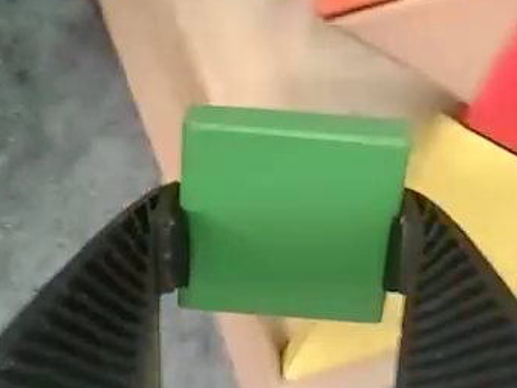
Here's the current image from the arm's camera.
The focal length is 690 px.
If the aim is to nudge the green square block at 291,211 so it ends up nearer the small pale wooden triangle at 451,26, should the gripper contact the green square block at 291,211 on its right or left side from the camera's perspective? -> left
If I want to set a napkin beside the small pale wooden triangle at 451,26 on the side facing the green square block at 291,211, which side of the small pale wooden triangle at 451,26 is that in the image, left or right? -> left
To centre the yellow triangle at 514,223 in a zoomed-in view, which direction should the view window pan, left or right? -> right
